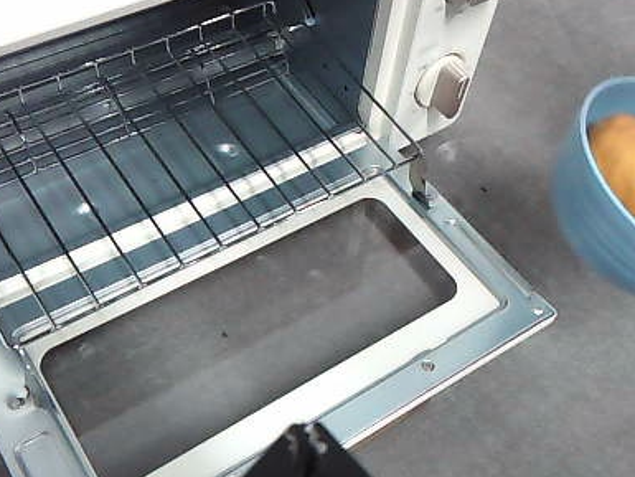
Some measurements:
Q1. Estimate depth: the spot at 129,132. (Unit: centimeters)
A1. approximately 49.7 centimeters

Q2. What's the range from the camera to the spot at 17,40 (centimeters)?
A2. approximately 28.8 centimeters

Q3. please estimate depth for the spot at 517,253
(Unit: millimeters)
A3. approximately 509 millimeters

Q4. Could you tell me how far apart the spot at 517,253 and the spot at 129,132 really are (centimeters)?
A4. approximately 27.0 centimeters

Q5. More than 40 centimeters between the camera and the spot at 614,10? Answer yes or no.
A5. yes

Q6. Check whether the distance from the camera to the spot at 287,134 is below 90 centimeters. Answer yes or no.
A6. yes

